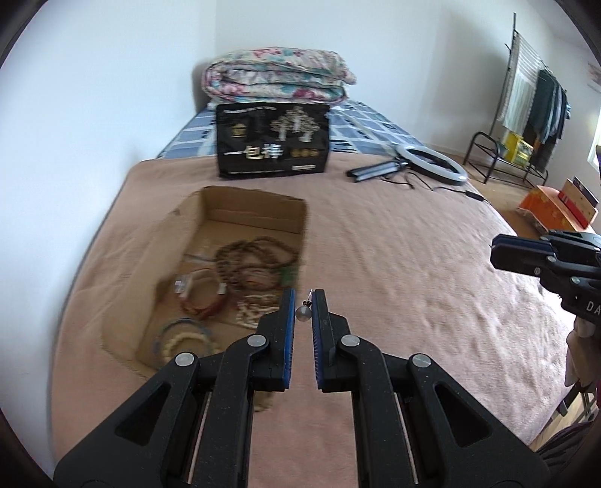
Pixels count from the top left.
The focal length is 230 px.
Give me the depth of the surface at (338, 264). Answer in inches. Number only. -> 12.2
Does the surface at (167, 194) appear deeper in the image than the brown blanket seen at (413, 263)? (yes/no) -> yes
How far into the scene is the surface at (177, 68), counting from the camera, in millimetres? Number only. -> 597
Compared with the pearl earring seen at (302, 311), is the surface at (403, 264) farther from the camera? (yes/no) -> yes
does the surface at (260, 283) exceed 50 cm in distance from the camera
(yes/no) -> no
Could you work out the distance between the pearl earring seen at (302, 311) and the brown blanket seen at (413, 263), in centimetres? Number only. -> 25.2
